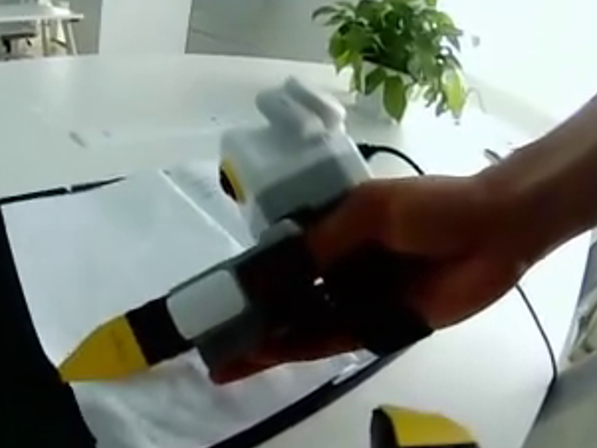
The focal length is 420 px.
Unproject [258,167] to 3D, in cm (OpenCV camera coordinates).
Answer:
(-2.0, -2.8, 20.9)

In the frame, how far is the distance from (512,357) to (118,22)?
115.61 inches

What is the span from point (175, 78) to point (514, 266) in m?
0.867

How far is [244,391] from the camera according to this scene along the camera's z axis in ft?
0.805

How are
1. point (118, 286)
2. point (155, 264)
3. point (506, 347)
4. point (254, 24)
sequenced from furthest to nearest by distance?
point (254, 24) → point (506, 347) → point (155, 264) → point (118, 286)

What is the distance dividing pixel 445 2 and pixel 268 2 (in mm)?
1433

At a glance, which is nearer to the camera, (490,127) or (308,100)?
(308,100)

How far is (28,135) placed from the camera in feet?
1.533

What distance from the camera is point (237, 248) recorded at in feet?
1.183

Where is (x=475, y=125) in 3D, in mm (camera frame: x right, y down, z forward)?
(668, -344, 1413)

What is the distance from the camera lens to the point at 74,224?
1.097 ft

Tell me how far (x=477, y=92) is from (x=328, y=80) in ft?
4.705

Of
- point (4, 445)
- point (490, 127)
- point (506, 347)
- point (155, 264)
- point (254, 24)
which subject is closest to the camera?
point (4, 445)

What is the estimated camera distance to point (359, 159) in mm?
223

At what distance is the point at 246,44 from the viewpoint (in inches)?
128.64

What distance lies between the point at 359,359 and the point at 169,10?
3.065 meters

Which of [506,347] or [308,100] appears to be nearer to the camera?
[308,100]

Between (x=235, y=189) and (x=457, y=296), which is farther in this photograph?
(x=235, y=189)

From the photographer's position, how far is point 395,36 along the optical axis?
2.872ft

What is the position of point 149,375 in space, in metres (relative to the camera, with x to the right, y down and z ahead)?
(-0.087, 0.094, 0.232)

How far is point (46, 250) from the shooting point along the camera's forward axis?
29.6 cm

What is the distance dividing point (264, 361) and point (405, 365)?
0.497 ft

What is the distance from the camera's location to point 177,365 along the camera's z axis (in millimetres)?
246
